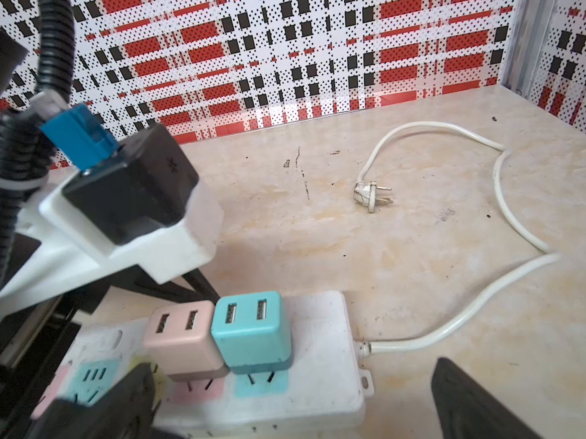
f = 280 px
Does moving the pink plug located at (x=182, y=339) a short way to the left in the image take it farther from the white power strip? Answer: Yes
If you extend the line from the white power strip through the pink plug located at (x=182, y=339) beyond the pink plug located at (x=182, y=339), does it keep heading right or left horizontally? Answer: Left
